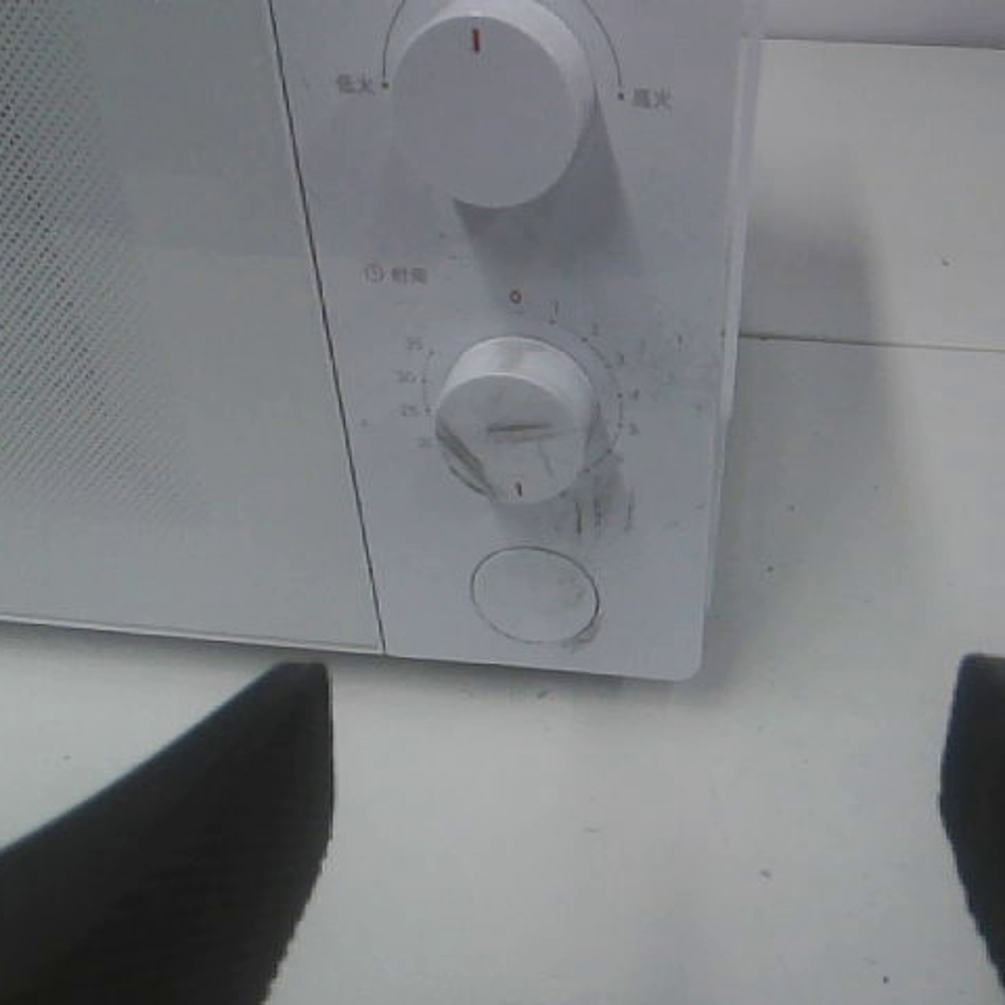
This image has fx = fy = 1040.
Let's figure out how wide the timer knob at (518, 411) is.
3.6 centimeters
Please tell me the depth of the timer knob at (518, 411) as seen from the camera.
23.3 centimeters
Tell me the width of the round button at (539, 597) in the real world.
3.5 centimeters
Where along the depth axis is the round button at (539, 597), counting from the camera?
28.7 centimeters
